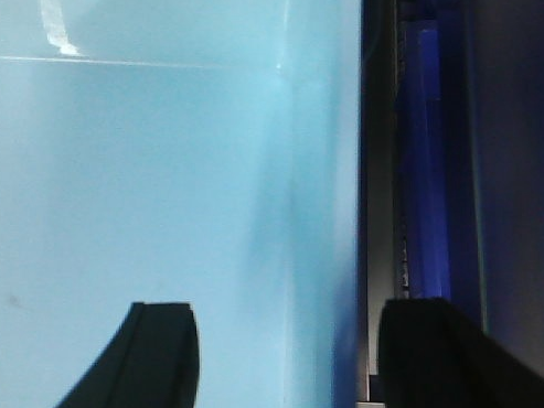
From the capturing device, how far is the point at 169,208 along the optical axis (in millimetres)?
203

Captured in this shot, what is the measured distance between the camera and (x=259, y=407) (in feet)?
0.67

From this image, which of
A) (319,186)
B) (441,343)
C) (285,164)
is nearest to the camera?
(441,343)

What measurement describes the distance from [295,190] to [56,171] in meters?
0.09

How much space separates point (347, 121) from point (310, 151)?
64 millimetres

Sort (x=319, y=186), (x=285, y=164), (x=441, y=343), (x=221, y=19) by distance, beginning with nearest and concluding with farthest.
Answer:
(x=441, y=343)
(x=319, y=186)
(x=221, y=19)
(x=285, y=164)

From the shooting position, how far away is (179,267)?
20.1cm

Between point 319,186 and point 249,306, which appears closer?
point 319,186

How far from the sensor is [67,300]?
7.79 inches

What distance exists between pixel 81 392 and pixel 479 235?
0.18 meters

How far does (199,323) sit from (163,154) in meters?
0.06

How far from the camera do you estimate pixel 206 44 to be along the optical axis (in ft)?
0.67

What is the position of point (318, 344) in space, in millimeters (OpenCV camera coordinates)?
(14, 41, 161)

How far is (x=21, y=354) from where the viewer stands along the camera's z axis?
196 millimetres

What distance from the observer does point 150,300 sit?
20.2cm

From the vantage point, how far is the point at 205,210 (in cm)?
20.4

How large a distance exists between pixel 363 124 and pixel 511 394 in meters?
0.18

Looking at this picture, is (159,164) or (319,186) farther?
(159,164)

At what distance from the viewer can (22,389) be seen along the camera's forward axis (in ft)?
0.64

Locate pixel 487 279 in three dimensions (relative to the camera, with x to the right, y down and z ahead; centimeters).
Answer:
(8.5, 3.0, 21.7)

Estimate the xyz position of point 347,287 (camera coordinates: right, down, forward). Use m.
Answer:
(0.017, 0.019, 0.122)

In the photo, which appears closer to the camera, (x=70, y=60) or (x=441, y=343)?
(x=441, y=343)

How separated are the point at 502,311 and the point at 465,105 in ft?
0.29
